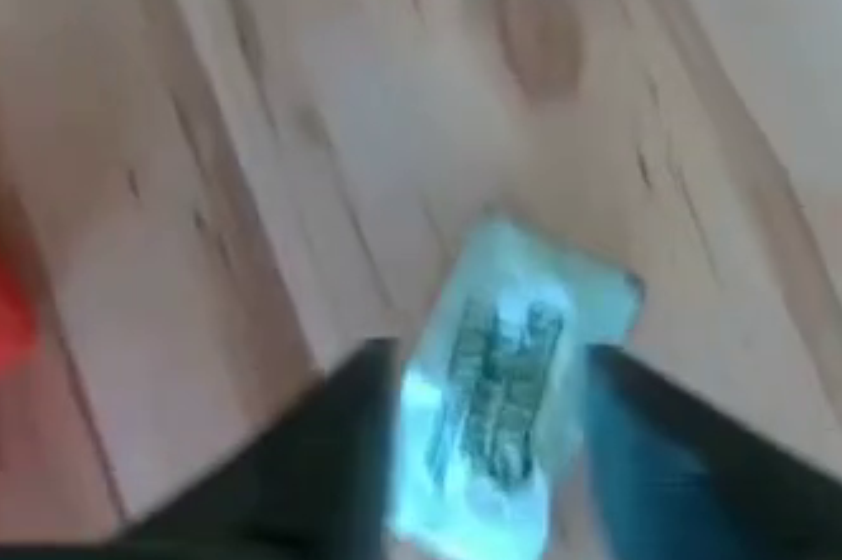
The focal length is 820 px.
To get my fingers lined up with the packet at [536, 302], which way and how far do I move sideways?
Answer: right 0.8 centimeters
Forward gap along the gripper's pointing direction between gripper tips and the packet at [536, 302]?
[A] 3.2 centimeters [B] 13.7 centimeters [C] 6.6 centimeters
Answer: [A]
